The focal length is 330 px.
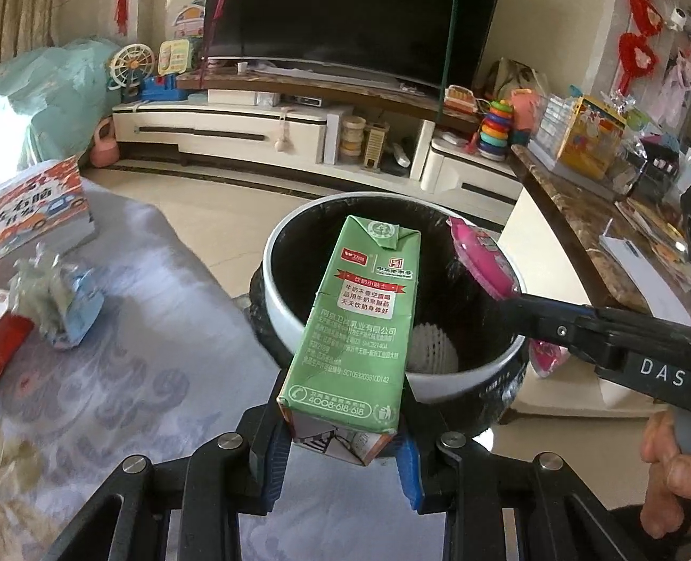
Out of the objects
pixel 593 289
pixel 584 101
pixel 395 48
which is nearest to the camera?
pixel 593 289

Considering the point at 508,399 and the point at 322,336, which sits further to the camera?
the point at 508,399

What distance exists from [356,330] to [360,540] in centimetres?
11.4

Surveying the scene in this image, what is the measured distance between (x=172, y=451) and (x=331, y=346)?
0.400 ft

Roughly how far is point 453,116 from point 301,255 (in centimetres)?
102.9

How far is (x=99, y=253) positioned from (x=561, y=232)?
2.450ft

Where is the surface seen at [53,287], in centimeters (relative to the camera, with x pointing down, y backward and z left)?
(0.2, -15.6, 18.7)

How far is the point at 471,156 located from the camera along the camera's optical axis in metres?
1.08

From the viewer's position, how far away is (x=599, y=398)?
2.362 ft

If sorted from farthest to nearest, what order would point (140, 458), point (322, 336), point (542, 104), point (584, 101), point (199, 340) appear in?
point (542, 104) → point (584, 101) → point (199, 340) → point (322, 336) → point (140, 458)

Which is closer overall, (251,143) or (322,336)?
(322,336)

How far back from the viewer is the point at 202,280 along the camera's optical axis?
0.24 m

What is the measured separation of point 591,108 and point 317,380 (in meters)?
0.93

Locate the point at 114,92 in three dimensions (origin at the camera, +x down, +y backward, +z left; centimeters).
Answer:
(-90.5, -112.5, 107.3)

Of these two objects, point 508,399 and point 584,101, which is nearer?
point 508,399

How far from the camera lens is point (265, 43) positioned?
105.3cm

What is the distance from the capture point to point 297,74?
1099 millimetres

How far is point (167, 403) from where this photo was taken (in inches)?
6.37

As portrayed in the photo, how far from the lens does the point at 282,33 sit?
1.02 meters

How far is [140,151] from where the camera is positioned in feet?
4.21

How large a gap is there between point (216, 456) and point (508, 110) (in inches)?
48.92

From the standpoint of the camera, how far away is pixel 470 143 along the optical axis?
1082 mm

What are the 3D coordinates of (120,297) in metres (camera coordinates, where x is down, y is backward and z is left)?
(0.011, -0.210, 0.167)
